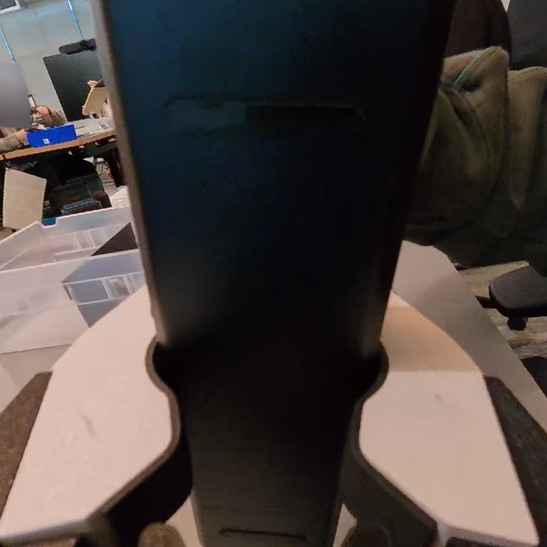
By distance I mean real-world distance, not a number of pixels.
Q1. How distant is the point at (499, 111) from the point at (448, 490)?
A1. 23.3cm.

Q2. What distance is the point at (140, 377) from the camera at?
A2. 8.5cm.

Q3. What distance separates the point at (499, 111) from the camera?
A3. 23.7cm.

